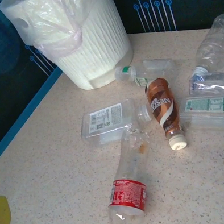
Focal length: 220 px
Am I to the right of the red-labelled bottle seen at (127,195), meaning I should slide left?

no

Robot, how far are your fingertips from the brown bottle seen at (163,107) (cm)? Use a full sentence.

The gap from the gripper tips to the brown bottle seen at (163,107) is around 38.1 centimetres.

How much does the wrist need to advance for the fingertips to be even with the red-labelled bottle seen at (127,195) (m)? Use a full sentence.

The forward offset of the red-labelled bottle seen at (127,195) from the gripper's fingertips along the tool axis is 0.214 metres.

